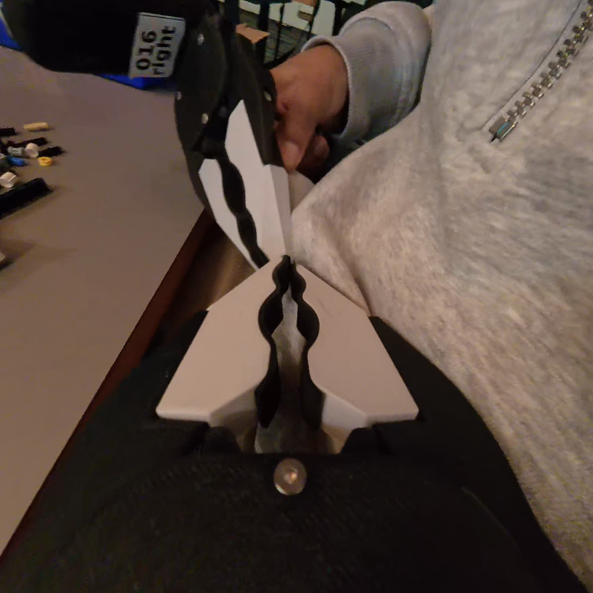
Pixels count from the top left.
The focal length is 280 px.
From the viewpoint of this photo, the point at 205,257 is 24 cm away.
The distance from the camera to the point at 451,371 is 9 cm.
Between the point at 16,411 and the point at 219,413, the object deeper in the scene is the point at 16,411.
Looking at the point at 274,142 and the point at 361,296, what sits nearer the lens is the point at 361,296.
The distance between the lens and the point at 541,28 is 7 cm.
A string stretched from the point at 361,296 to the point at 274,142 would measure 9 cm.
